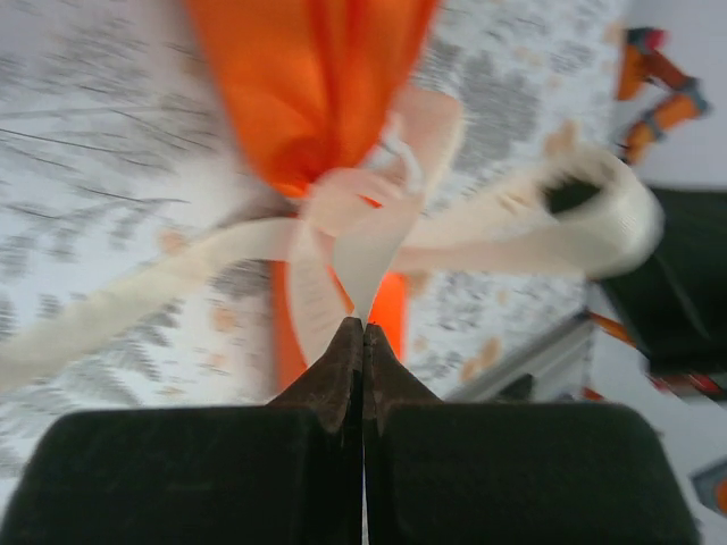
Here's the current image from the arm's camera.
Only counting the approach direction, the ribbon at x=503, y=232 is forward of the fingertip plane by 5 cm.
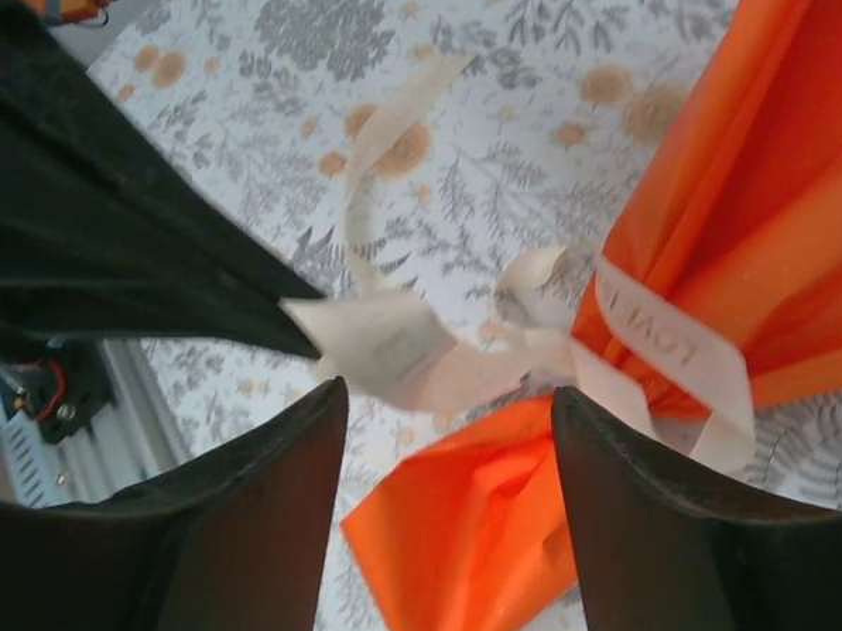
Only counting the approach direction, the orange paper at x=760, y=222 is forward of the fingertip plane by 10 cm.
